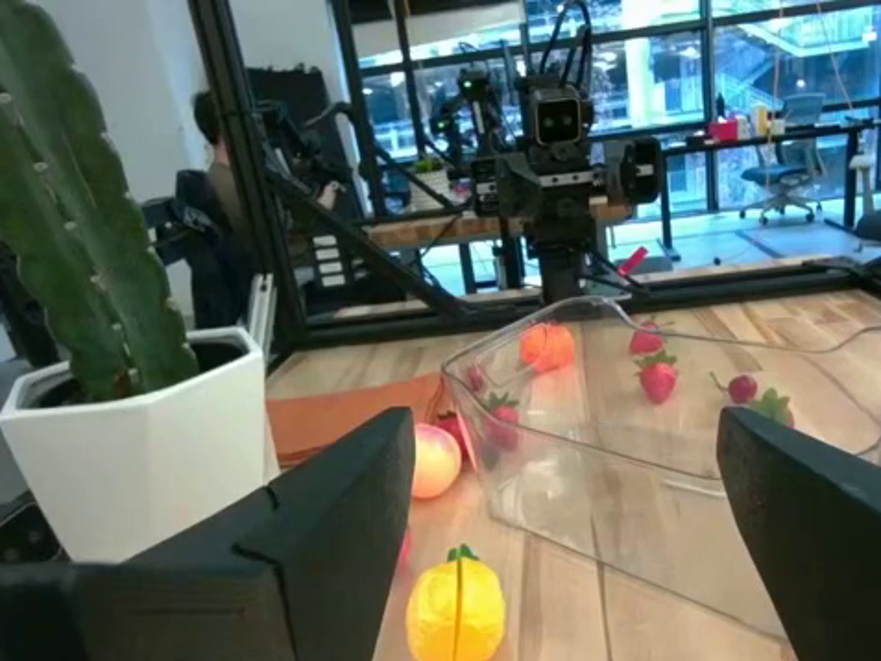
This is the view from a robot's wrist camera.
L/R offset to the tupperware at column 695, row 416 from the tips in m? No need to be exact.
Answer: right by 0.12
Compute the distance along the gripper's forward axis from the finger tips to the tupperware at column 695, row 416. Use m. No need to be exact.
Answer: 0.32
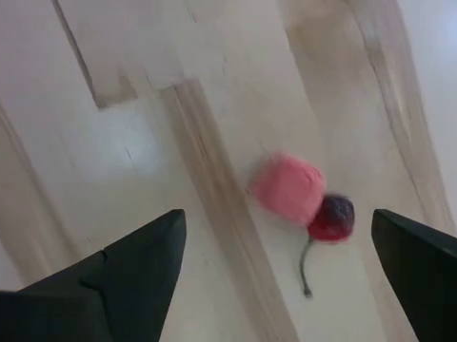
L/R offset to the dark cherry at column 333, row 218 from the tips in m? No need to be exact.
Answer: right by 0.02
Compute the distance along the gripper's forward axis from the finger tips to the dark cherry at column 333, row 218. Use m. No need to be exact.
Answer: 0.02
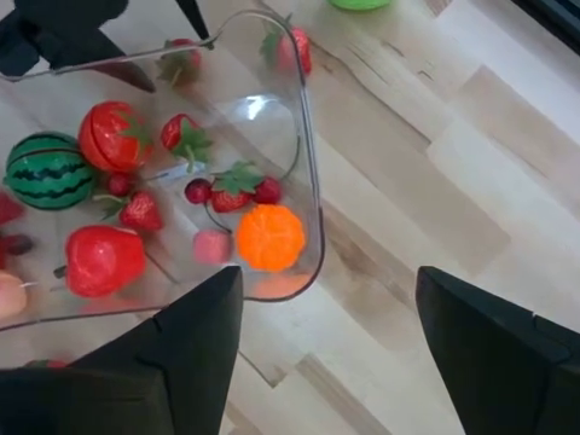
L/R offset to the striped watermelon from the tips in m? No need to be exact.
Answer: left by 0.20
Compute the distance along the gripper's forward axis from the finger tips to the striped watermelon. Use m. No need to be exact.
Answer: 0.19
